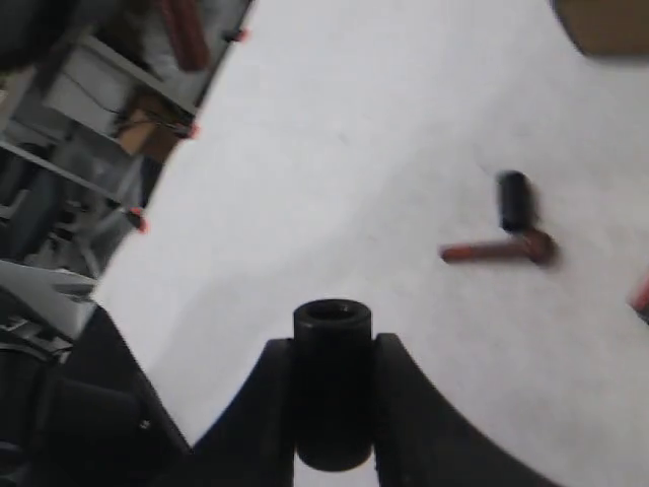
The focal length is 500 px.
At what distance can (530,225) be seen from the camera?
0.861 ft

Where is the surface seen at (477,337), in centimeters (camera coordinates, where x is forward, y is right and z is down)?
(26.7, 7.9, 6.2)

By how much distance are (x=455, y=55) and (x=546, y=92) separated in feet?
0.23

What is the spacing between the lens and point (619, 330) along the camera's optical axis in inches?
9.07

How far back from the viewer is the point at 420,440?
0.07m

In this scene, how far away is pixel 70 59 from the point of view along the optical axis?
77.17 inches

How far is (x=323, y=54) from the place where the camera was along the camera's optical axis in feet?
1.33

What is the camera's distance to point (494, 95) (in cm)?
30.4

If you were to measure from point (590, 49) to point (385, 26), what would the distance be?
6.01 inches

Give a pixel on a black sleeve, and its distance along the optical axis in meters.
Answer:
[334,407], 0.104 meters

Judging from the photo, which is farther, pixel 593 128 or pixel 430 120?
pixel 430 120

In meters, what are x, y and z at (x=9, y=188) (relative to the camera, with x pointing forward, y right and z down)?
(2.112, -1.349, -0.143)

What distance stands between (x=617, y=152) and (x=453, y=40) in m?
0.13

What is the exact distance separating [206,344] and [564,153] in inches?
11.18

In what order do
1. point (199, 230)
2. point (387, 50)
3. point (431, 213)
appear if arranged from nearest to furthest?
point (431, 213) → point (387, 50) → point (199, 230)

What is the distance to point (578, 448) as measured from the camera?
22.5 cm

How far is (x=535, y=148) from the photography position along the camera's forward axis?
0.917 feet

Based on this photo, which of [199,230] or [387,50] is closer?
[387,50]
